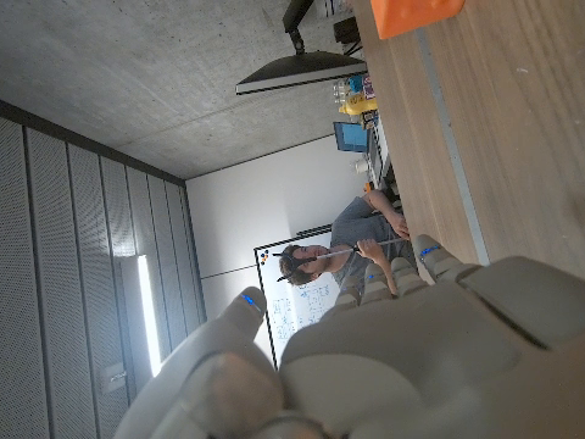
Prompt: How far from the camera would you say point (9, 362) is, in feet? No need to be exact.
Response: 4 ft.

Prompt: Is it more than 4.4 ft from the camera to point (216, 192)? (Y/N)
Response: Y.

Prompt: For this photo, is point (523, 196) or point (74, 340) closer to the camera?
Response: Point (523, 196).

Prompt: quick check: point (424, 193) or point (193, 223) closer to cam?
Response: Point (424, 193).

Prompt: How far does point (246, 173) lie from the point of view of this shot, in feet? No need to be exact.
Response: 8 ft.

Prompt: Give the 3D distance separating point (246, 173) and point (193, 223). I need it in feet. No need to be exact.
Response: 2 ft.

